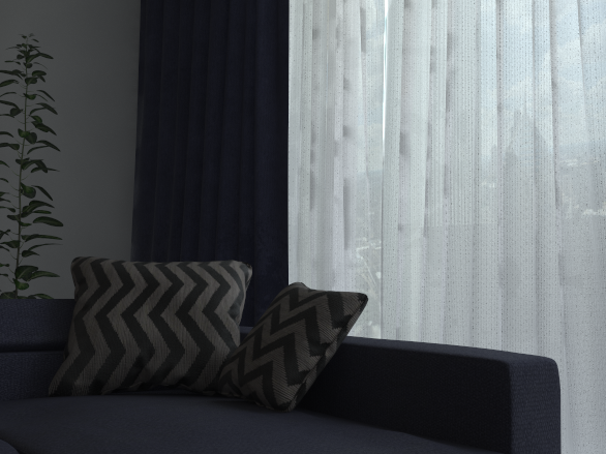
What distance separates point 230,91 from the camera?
4357 millimetres

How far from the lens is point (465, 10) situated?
3152 millimetres

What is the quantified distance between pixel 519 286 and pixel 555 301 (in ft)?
0.47

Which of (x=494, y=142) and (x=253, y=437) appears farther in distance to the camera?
(x=494, y=142)

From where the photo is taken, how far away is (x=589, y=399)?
2.63 m

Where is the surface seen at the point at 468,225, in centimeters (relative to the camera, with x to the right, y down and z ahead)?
(57, 0, 312)

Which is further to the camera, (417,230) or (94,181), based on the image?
(94,181)

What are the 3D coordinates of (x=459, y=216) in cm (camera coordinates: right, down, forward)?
(54, -4, 313)

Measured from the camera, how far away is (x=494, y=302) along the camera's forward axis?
3.01 metres

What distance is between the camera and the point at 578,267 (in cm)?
268

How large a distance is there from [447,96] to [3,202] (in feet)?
8.95

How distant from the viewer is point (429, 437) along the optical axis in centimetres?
220

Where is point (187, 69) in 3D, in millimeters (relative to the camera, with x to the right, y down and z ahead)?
(-598, -823, 4816)

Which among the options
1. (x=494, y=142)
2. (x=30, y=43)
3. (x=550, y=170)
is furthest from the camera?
(x=30, y=43)

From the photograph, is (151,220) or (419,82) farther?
(151,220)

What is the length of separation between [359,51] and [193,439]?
208cm

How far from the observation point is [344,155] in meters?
3.64

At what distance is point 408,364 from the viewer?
2318mm

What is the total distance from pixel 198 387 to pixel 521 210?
45.6 inches

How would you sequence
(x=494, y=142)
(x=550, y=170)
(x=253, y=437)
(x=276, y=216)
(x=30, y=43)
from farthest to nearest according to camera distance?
1. (x=30, y=43)
2. (x=276, y=216)
3. (x=494, y=142)
4. (x=550, y=170)
5. (x=253, y=437)

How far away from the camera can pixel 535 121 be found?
2.83 meters

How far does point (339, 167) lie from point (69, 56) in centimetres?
211

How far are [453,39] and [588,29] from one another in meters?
0.58
